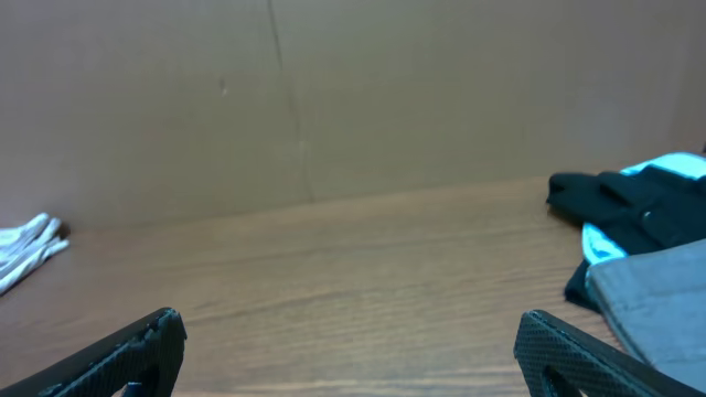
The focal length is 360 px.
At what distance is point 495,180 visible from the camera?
623 mm

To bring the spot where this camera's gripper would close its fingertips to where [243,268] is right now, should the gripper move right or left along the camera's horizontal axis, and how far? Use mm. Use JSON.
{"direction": "left", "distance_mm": 149}

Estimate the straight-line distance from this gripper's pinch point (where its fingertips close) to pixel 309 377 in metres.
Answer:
0.26

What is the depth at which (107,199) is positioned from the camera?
0.66m

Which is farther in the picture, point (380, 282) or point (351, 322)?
point (380, 282)

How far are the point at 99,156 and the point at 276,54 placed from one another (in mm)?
368

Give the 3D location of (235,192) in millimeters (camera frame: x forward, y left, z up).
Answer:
(649, 208, 8)

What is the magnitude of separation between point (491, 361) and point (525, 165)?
40.5 cm

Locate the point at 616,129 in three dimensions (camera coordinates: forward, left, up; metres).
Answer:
(0.579, -0.435, 0.110)

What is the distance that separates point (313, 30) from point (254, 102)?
0.478 ft

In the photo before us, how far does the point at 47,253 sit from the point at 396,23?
69.7 centimetres

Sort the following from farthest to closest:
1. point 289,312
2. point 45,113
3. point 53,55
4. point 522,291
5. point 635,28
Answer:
point 45,113 > point 53,55 > point 635,28 > point 289,312 > point 522,291

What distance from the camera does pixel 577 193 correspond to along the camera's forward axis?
444 mm

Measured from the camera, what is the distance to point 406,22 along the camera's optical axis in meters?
0.52

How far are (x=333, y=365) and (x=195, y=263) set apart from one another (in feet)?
0.99

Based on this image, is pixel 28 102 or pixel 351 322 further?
pixel 28 102

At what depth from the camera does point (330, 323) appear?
375 millimetres

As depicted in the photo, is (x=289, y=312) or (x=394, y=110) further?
(x=394, y=110)

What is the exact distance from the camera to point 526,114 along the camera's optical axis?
572 mm

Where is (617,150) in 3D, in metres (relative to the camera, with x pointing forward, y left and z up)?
(0.595, -0.449, 0.078)

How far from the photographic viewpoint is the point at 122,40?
0.54 m

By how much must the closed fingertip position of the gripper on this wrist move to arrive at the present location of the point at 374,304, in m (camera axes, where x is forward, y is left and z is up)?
(0.296, -0.027, -0.083)

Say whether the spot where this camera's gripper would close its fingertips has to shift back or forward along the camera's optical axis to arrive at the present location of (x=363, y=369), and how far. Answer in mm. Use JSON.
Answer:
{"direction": "forward", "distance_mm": 223}

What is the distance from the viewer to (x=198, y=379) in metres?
0.34

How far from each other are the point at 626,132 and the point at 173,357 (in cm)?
71.4

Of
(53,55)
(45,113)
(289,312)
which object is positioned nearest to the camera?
(289,312)

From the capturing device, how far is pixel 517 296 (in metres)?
0.37
